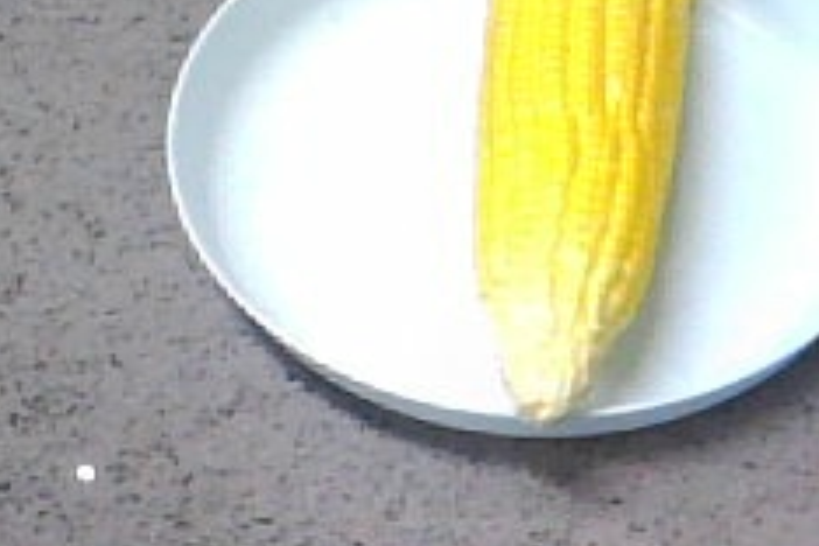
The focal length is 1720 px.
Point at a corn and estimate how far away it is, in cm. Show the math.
Position in the image: (586, 43)
Edge pixels: (481, 117), (676, 137)
Size in the image = sqrt((676 - 481)^2 + (137 - 117)^2) = 196 px
Actual size ≈ 4.5 cm
Distance from the camera = focal length * actual size / size in the image = 1720 * 4.5 / 196 = 39.5 cm
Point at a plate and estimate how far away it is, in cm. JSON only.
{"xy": [323, 103], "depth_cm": 45.0}
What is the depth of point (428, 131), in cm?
44.6
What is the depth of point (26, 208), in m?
0.428
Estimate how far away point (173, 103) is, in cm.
42.3
